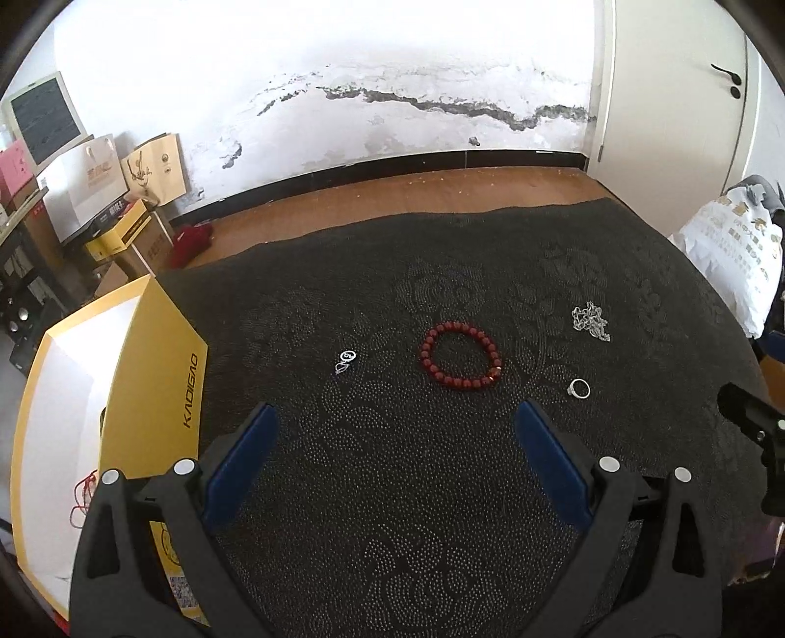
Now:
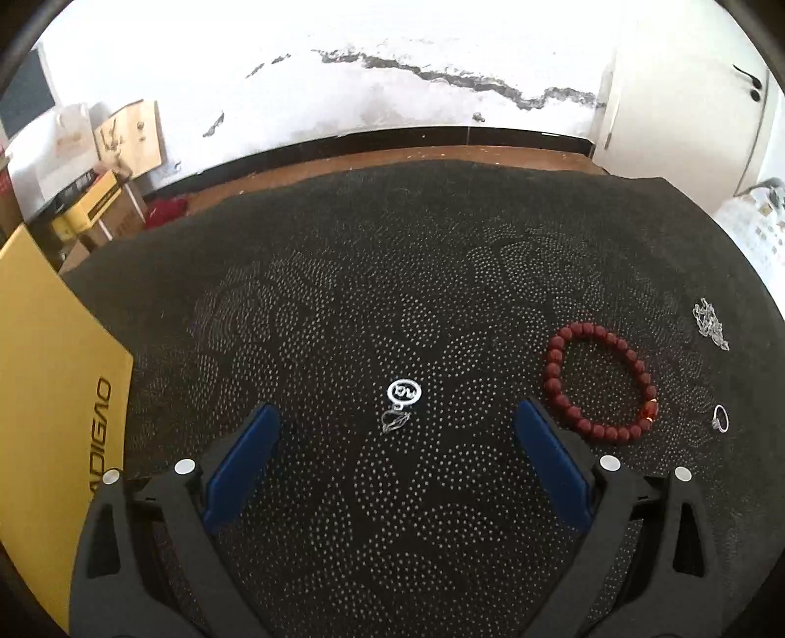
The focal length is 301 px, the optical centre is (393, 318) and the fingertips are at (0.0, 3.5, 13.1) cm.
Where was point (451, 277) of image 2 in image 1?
[382, 298]
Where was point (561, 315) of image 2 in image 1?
[444, 318]
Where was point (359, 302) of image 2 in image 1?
[333, 313]
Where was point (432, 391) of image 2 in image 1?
[361, 357]
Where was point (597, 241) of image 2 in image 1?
[493, 268]
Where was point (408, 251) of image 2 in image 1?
[361, 283]
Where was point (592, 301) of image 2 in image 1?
[471, 309]
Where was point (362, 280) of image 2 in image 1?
[335, 301]
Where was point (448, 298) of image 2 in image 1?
[378, 310]
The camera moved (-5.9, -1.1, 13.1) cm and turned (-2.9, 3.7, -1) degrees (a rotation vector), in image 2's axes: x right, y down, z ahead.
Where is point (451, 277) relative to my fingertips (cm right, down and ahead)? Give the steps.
Same point in image 1: (382, 298)
Lens distortion: small
Corrected for the turn = (382, 298) rotated by (2.9, -3.7, 1) degrees = (363, 282)
Disparity in x = 363 - 451 = -88 px
Pixels from centre = 363 - 393 = -30 px
Depth = (focal length × move right - pixels from centre × move ahead) / disparity = (301 × (-5.9) - (-30) × 13.1) / (-88) = (-1775.9 - (-393)) / (-88) = -1382.9 / (-88) = 15.7 cm
Right of the camera = (x - centre x) × depth / focal length = (451 - 393) × 15.7 / 301 = 3.0 cm
Down from the camera = (y - centre y) × depth / focal length = (277 - 318) × 15.7 / 301 = -2.1 cm
Offset = (right, down, depth) - fingertips = (3.0, -2.1, 15.7) - (0.0, 3.5, 13.1) = (3.0, -5.6, 2.6) cm
Between the fingers? no
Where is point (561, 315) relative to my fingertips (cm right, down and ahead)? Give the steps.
Same point in image 1: (444, 318)
Lens distortion: too large to triangulate
Depth ≈ 13.9 cm
Right of the camera ≈ 8.7 cm
Down from the camera ≈ -0.2 cm
Offset = (right, down, depth) - fingertips = (8.7, -0.2, 13.9) - (0.0, 3.5, 13.1) = (8.7, -3.7, 0.8) cm
Between the fingers? no
